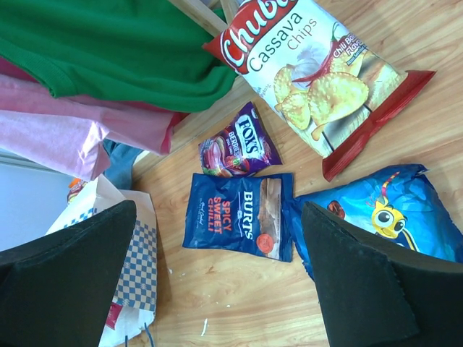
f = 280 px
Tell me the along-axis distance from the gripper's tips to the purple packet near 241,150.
Roughly 0.255 m
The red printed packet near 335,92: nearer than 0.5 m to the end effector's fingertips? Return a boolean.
True
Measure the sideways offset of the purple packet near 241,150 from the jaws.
Right 0.027 m
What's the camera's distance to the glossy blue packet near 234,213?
Roughly 0.465 m
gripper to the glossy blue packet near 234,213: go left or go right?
Right
